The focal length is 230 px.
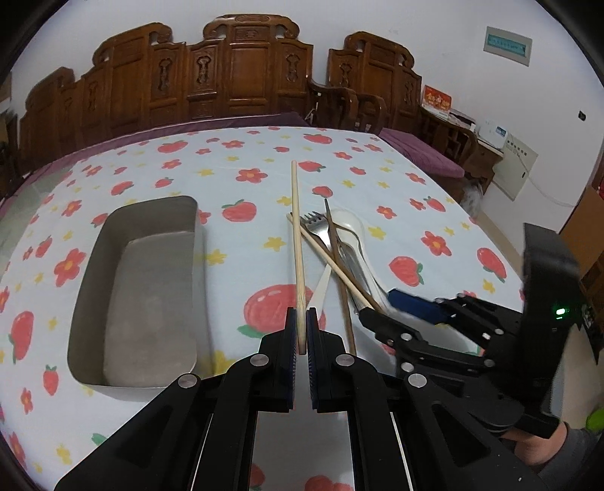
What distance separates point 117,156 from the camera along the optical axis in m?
0.428

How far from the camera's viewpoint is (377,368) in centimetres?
18.9

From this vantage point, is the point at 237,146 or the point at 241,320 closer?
the point at 241,320

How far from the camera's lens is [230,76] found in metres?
0.907

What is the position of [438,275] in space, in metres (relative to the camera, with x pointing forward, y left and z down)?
(0.280, -0.189, 0.026)

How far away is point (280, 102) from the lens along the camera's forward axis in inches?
41.81

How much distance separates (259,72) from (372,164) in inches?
38.19

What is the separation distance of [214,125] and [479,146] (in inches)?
61.23

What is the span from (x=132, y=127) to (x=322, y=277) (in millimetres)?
1350

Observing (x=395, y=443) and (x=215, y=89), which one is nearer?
(x=395, y=443)

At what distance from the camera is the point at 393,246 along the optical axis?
30.7 centimetres

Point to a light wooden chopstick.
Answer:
[297, 242]

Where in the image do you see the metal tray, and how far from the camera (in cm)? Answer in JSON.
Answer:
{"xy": [144, 287], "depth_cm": 20.8}

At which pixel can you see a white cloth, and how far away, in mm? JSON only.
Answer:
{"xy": [245, 159], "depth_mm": 431}

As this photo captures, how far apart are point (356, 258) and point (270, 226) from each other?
117 millimetres

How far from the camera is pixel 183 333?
18.6 cm

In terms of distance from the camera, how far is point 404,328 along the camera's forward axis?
0.146 metres

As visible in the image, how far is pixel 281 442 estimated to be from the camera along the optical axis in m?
0.137

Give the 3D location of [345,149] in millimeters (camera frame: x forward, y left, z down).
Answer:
(537, -113, -271)

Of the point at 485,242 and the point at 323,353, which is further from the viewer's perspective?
the point at 485,242
